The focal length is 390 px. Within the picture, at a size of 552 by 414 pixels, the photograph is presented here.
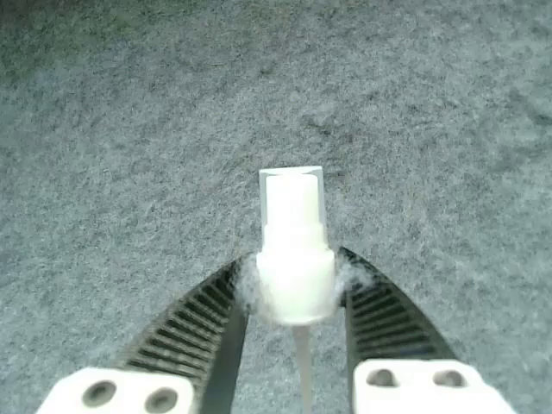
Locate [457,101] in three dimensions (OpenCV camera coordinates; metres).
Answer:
(0.104, -0.061, 0.225)

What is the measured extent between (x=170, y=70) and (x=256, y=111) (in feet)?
0.23

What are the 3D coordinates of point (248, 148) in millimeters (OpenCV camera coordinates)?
(-16, -36, 237)

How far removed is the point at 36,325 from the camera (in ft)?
0.74

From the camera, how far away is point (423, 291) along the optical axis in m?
0.20

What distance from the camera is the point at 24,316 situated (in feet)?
0.74

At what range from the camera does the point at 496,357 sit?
187mm

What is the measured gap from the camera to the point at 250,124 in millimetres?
241

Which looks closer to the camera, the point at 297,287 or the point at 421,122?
the point at 297,287

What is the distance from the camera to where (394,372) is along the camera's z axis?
0.254 ft

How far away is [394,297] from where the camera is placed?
103 millimetres

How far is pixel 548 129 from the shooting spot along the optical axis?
0.21 m

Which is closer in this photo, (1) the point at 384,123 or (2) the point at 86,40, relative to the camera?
(1) the point at 384,123

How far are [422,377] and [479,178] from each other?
0.17 m

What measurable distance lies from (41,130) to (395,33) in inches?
9.46

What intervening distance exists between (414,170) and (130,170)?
170mm

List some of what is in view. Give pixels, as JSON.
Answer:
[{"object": "dip tube", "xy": [302, 372]}]

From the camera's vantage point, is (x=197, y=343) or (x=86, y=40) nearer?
(x=197, y=343)
